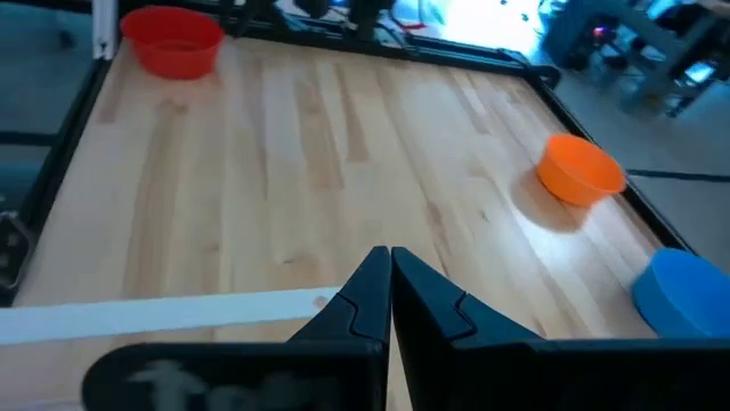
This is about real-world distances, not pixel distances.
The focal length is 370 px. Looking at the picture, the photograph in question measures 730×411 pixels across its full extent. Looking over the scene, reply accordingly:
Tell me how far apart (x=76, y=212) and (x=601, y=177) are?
0.647m

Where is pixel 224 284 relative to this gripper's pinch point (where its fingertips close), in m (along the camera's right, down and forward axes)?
(-0.130, 0.052, 0.209)

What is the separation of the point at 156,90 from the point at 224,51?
13.8 centimetres

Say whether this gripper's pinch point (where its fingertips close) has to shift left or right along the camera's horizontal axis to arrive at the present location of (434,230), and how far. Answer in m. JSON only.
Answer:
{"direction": "right", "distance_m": 0.070}

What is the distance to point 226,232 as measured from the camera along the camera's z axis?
0.352 meters

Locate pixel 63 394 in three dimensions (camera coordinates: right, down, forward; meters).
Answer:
(-0.196, 0.125, 0.240)

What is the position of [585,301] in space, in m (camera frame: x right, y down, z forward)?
(0.248, 0.110, 0.411)

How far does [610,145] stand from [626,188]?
2398 mm

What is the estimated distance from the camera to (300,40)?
622 millimetres

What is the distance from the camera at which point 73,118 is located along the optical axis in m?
0.394

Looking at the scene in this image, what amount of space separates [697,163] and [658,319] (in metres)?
3.172

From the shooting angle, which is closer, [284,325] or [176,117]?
[284,325]

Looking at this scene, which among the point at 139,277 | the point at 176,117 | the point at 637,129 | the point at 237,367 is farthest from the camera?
the point at 637,129

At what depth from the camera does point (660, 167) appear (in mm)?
2530

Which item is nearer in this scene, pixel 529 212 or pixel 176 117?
pixel 176 117

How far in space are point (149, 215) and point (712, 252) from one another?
271.0 cm

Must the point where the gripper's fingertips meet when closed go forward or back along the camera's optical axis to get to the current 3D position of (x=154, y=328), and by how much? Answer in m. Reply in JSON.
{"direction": "forward", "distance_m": 0.171}

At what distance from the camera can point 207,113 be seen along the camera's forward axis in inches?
17.90

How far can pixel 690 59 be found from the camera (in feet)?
9.364

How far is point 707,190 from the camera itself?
97.90 inches

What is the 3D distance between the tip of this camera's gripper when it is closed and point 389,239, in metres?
0.290

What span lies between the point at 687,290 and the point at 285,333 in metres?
0.475

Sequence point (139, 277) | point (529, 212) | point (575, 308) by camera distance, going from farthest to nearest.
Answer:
point (529, 212) > point (575, 308) > point (139, 277)

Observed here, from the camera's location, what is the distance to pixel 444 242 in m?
0.416

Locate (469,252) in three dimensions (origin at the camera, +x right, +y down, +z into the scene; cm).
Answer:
(11.9, 5.6, 41.5)

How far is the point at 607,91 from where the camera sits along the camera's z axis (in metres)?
3.196

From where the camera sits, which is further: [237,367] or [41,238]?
[41,238]
